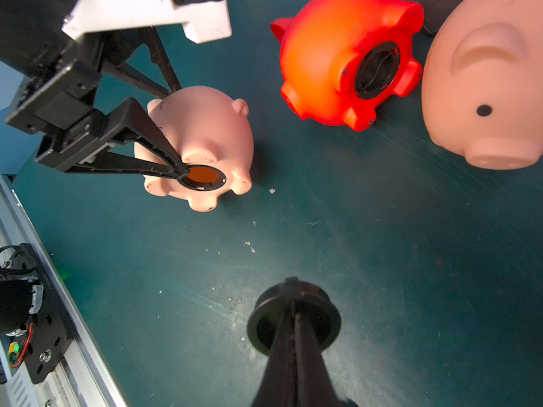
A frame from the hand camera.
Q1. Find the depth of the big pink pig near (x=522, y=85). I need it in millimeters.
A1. 117

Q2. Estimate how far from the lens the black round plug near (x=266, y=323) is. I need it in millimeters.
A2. 96

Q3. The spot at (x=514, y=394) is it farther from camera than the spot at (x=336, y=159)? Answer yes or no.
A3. No

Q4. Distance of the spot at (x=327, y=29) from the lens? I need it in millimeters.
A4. 174

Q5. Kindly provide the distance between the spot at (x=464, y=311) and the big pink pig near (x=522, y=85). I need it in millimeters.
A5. 149

